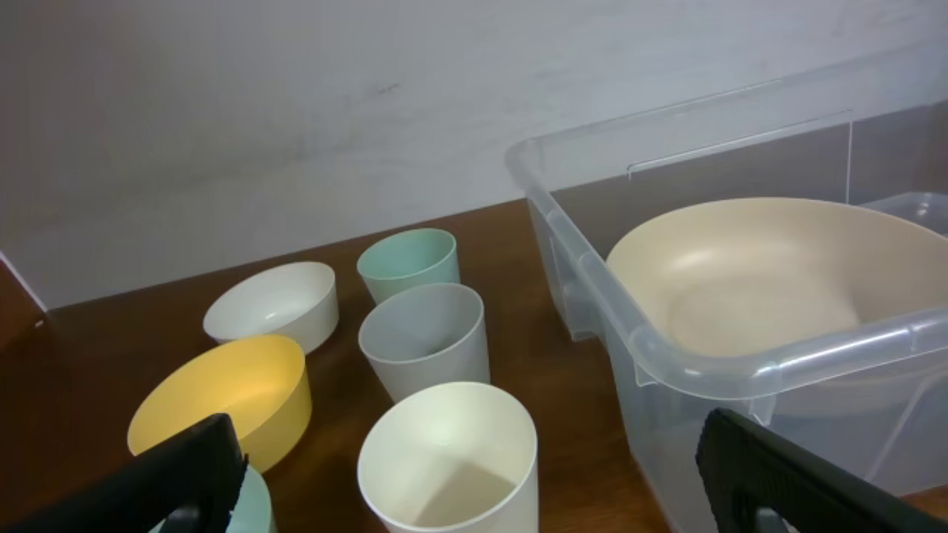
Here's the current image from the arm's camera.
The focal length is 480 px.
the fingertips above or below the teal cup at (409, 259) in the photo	Below
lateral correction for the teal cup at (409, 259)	Left
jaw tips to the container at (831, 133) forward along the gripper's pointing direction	332 millimetres
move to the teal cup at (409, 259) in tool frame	Left by 55 millimetres / down by 98 millimetres / forward by 290 millimetres
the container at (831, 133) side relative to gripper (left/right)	Right
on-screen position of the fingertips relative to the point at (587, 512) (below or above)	Above
